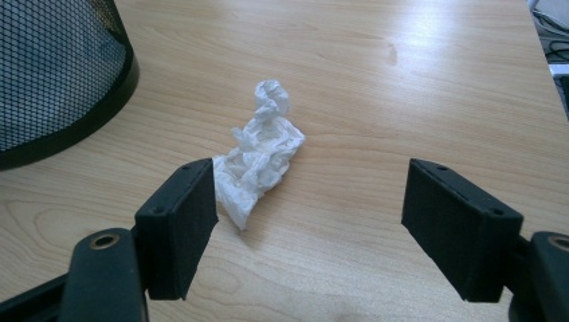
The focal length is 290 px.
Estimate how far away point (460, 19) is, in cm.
32.7
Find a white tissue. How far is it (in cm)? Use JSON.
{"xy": [250, 171], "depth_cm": 17.5}
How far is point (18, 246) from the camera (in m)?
0.175
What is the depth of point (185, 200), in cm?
7.5
